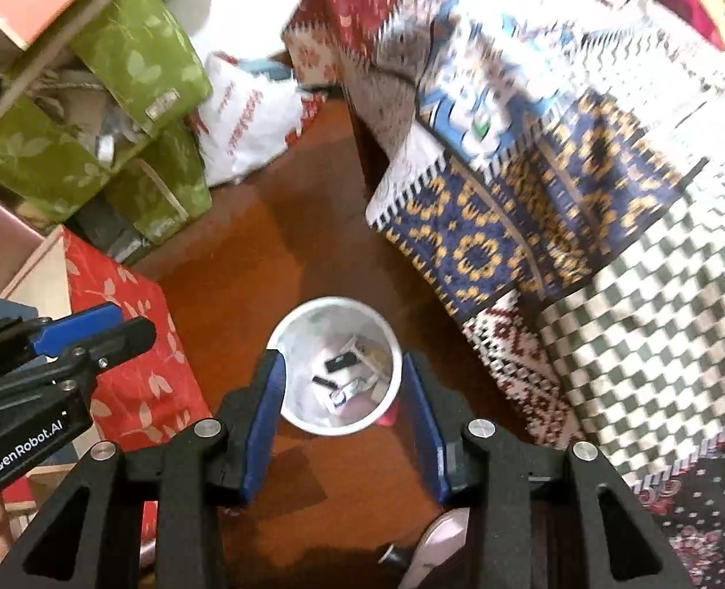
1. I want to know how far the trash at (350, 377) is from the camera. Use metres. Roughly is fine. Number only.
0.61
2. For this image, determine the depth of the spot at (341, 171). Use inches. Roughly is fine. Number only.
31
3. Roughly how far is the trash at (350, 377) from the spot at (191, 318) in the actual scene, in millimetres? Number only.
379
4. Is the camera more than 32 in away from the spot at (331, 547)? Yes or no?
no
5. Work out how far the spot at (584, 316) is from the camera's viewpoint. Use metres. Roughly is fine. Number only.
0.23
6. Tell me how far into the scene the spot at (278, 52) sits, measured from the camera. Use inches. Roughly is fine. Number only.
34
